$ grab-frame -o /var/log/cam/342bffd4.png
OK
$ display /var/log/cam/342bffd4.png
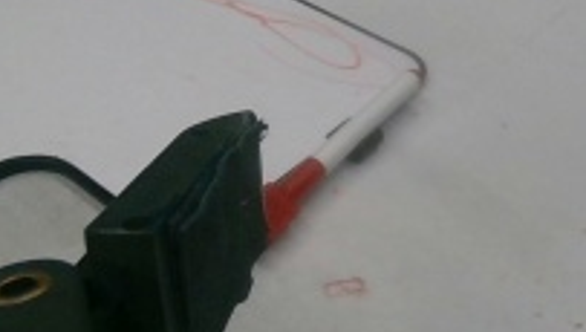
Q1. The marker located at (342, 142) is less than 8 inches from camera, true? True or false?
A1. false

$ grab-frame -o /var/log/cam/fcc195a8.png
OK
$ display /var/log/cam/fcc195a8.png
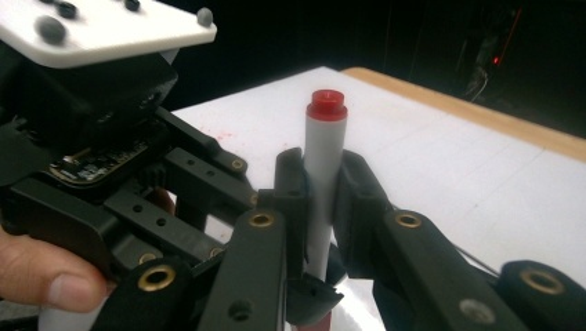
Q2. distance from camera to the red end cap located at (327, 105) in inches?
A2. 3.2

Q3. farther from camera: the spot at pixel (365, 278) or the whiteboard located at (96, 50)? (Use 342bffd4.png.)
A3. whiteboard located at (96, 50)

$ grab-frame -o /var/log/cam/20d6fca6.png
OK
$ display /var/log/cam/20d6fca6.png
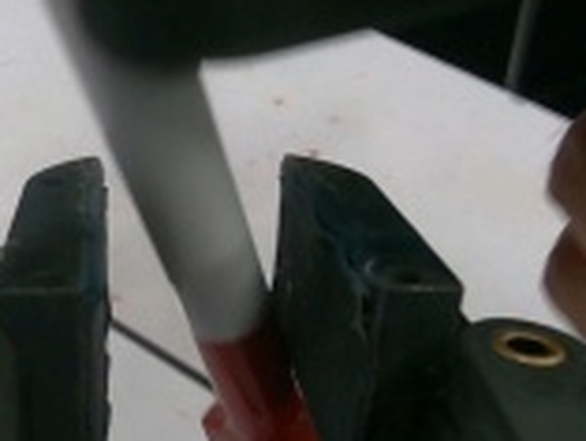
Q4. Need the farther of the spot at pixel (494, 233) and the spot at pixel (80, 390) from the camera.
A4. spot at pixel (494, 233)

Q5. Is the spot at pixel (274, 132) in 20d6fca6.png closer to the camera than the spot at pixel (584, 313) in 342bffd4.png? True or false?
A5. false

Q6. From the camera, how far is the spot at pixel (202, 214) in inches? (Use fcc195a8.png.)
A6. 6.3

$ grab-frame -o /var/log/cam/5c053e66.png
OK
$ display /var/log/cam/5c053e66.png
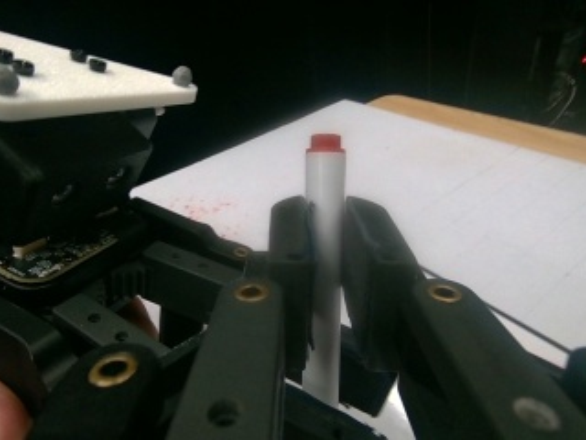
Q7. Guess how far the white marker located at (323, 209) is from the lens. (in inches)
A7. 3.7

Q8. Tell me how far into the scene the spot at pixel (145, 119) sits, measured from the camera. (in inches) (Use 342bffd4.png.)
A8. 11.0

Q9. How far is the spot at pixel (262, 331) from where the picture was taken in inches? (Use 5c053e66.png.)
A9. 2.4

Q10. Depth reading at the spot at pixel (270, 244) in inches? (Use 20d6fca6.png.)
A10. 11.3

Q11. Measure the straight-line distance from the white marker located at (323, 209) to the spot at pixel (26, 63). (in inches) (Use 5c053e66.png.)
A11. 3.6

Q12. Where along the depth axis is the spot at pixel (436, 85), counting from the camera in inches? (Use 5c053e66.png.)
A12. 53.9

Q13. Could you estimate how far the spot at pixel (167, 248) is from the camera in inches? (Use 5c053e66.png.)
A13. 5.8

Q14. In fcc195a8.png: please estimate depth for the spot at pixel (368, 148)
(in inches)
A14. 14.5

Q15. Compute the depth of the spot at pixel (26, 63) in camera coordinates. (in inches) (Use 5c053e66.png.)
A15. 4.3

